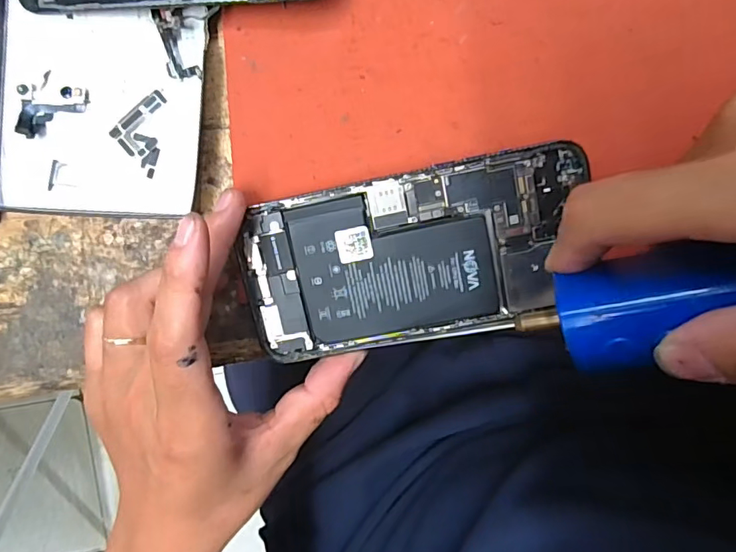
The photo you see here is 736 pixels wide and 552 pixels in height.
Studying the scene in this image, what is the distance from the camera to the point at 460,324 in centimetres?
24.3

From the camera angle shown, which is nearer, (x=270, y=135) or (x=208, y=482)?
(x=208, y=482)

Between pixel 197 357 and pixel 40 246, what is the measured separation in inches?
4.86

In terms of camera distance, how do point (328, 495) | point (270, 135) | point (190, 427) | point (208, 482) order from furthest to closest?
point (328, 495)
point (270, 135)
point (208, 482)
point (190, 427)

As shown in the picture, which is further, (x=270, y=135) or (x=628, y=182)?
(x=270, y=135)

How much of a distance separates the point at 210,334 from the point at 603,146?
210 millimetres

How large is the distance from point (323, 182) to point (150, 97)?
0.312ft

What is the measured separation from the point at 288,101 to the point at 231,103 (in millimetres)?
28

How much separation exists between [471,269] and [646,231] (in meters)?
0.09

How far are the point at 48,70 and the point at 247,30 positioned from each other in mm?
101

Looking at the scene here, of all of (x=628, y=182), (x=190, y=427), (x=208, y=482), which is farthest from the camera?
(x=208, y=482)

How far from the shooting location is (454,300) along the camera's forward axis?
23.8 centimetres

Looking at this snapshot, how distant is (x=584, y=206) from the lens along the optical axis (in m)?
0.16

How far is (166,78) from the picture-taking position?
0.758 feet

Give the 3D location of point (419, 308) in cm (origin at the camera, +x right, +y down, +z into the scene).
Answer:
(2.3, 1.4, 23.9)

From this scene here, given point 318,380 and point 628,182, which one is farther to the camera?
point 318,380

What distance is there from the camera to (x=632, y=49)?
23.4cm

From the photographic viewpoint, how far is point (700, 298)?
0.553 ft

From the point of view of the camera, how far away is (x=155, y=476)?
21.0 centimetres

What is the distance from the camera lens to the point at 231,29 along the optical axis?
227mm

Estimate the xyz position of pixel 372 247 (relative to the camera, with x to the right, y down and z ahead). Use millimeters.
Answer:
(1, -14, 230)

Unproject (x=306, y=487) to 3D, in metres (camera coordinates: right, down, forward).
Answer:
(-0.053, 0.173, 0.429)

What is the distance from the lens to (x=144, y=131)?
23.5 cm
